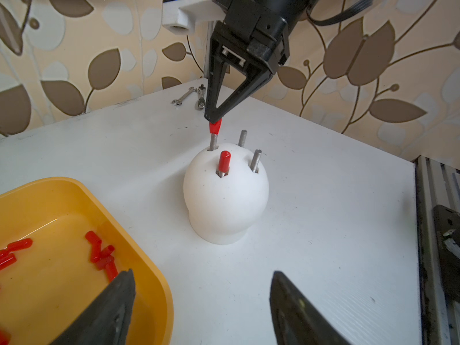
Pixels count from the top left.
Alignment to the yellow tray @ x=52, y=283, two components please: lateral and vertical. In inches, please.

Left: 6.8 inches and down: 4.7 inches

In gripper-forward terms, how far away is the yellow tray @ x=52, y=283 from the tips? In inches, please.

3.2 inches

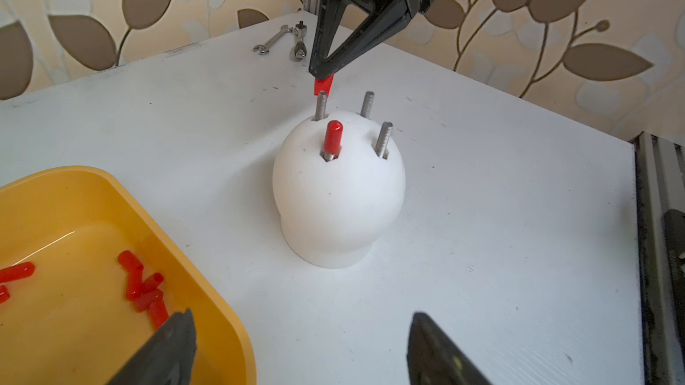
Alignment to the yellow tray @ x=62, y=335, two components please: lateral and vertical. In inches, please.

Left: 6.9 inches and down: 4.8 inches

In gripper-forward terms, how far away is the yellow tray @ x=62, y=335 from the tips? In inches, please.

3.1 inches

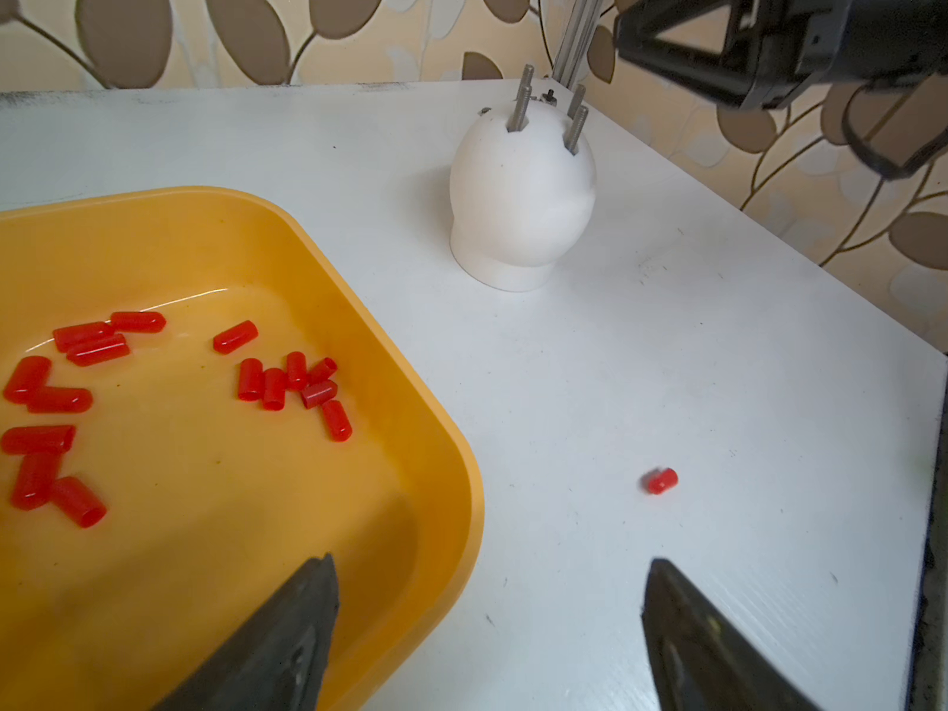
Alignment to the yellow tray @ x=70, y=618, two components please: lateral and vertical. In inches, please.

Left: 6.4 inches and down: 2.7 inches

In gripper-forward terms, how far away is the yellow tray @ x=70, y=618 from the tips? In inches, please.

1.2 inches

